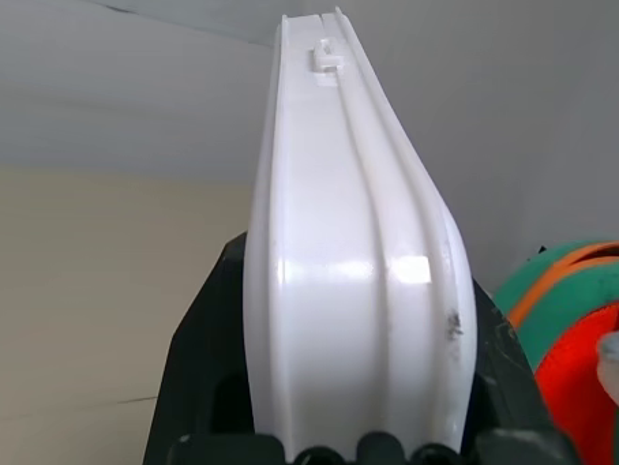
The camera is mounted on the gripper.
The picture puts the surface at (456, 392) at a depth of 2.9 inches.
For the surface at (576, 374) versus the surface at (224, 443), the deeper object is the surface at (576, 374).
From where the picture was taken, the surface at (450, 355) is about 2.9 inches away.
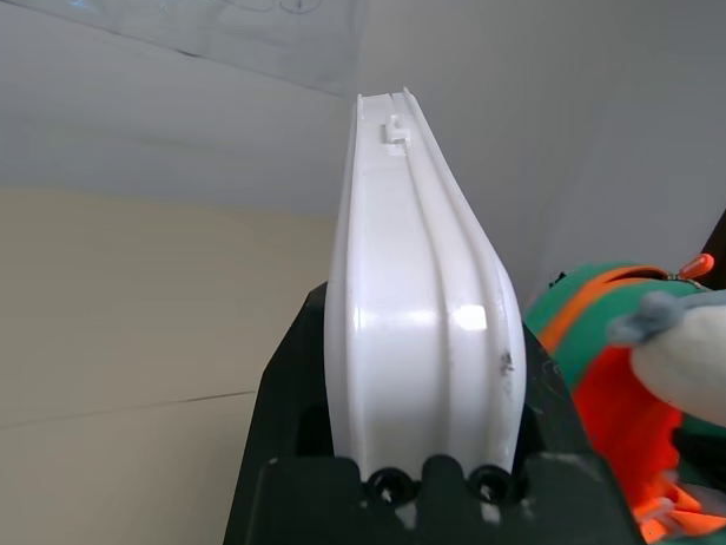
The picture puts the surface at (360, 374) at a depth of 2.8 inches.
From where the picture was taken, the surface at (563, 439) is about 2.7 inches away.
